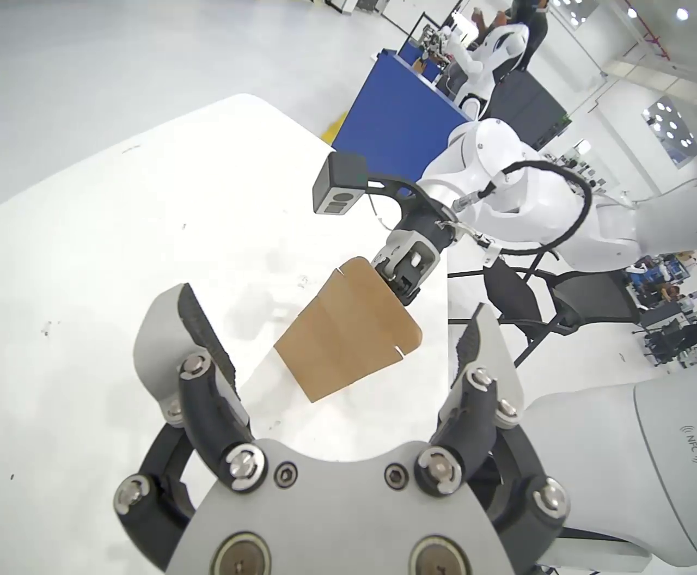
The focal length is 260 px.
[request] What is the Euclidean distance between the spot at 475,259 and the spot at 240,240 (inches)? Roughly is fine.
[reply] ~98 inches
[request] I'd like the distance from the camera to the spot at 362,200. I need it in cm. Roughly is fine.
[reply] ~57 centimeters
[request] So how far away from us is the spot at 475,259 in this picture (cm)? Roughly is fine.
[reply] ~240 centimeters
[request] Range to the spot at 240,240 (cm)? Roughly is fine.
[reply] ~36 centimeters
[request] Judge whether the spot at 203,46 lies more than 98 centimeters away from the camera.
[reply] yes
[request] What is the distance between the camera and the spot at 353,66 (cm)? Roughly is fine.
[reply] ~378 centimeters
